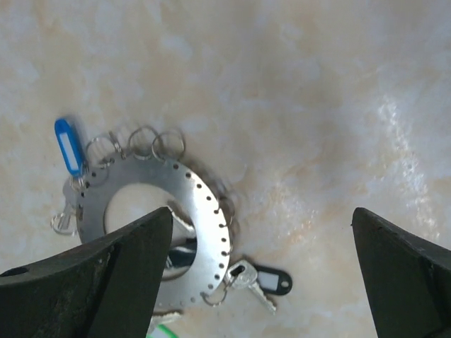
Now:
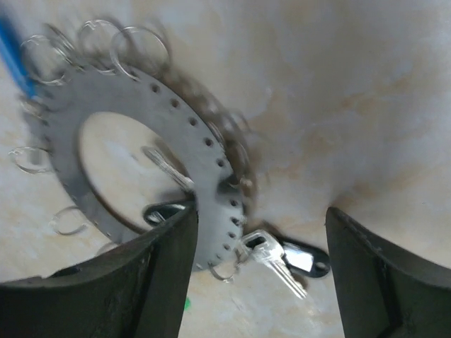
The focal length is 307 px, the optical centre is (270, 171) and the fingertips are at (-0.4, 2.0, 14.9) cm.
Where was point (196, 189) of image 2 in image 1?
[196, 234]
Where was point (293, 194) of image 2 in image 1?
[263, 231]
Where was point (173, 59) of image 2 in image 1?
[186, 150]
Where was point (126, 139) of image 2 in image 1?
[146, 203]
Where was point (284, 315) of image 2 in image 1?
[260, 337]
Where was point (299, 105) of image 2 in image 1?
[263, 174]
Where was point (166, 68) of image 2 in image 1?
[181, 155]
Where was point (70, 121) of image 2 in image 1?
[106, 192]
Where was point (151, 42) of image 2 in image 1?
[173, 141]
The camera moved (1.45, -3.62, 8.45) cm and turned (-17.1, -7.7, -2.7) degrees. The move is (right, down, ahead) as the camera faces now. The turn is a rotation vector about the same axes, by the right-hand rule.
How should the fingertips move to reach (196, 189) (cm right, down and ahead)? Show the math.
Same point in image 1: (196, 234)
Lens distortion: small
With the camera's turn undone = (196, 234) rotated by (17.1, 7.7, 2.7) degrees = (239, 138)
Parallax in y = 138 − 189 = -51 px
Pixels from centre = 138 − 171 = -33 px
Depth = (focal length × move down − pixels from centre × move ahead) / parallax = (307 × (-3.62) − (-33) × 8.45) / (-51) = (-1111.34 − (-278.85)) / (-51) = -832.49 / (-51) = 16.3 cm
Right of the camera = (x − centre x) × depth / focal length = (196 − 270) × 16.3 / 307 = -3.9 cm
Down from the camera = (y − centre y) × depth / focal length = (189 − 171) × 16.3 / 307 = 1.0 cm
From the fingertips = (right, down, depth) − fingertips = (-3.9, 1.0, 16.3) − (-0.4, 2.0, 14.9) = (-3.5, -1.0, 1.4) cm
Between the fingers? no
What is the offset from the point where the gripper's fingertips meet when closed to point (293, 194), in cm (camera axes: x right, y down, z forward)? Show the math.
Same point in image 1: (263, 231)
Lens distortion: small
With the camera's turn undone = (263, 231) rotated by (17.1, 7.7, 2.7) degrees = (304, 139)
Parallax in y = 139 − 194 = -55 px
Pixels from centre = 139 − 171 = -32 px
Depth = (focal length × move down − pixels from centre × move ahead) / parallax = (307 × (-3.62) − (-32) × 8.45) / (-55) = (-1111.34 − (-270.4)) / (-55) = -840.94 / (-55) = 15.3 cm
Right of the camera = (x − centre x) × depth / focal length = (293 − 270) × 15.3 / 307 = 1.1 cm
Down from the camera = (y − centre y) × depth / focal length = (194 − 171) × 15.3 / 307 = 1.1 cm
From the fingertips = (right, down, depth) − fingertips = (1.1, 1.1, 15.3) − (-0.4, 2.0, 14.9) = (1.5, -0.9, 0.4) cm
Between the fingers? maybe
